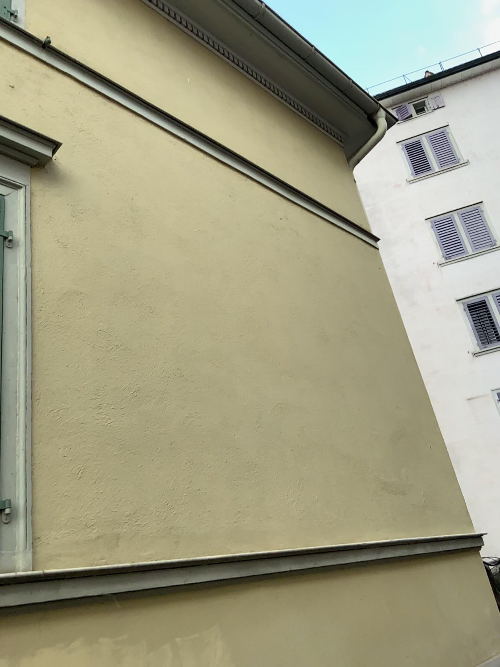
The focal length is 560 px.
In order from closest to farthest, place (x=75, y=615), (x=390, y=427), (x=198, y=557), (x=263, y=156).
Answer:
(x=75, y=615) < (x=198, y=557) < (x=390, y=427) < (x=263, y=156)

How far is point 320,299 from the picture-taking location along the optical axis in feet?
14.4

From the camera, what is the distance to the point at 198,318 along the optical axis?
3258 mm

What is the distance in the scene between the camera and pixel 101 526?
227cm

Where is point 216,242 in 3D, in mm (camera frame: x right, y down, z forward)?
(-233, -598, 3729)

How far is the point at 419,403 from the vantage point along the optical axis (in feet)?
15.8

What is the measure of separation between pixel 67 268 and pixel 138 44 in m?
2.30

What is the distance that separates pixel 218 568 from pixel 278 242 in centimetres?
255

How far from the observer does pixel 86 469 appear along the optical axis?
91.7 inches

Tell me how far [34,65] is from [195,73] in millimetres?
1770

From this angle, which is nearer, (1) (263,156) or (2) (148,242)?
(2) (148,242)

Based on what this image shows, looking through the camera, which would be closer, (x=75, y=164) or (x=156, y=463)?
(x=156, y=463)

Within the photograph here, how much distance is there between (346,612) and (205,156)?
3156 millimetres

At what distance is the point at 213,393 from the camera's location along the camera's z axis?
3080 millimetres

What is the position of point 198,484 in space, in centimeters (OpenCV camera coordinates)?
(-26, 75, 272)

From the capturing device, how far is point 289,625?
2.73 metres

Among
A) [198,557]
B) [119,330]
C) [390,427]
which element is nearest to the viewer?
[198,557]

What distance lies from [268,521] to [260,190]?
8.73 ft

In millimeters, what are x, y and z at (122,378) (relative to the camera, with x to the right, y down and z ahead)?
(-617, 221, 2672)

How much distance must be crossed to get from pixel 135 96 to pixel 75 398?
7.61 feet

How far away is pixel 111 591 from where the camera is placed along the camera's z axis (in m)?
2.13

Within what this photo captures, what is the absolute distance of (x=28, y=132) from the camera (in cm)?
280

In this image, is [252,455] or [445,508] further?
[445,508]
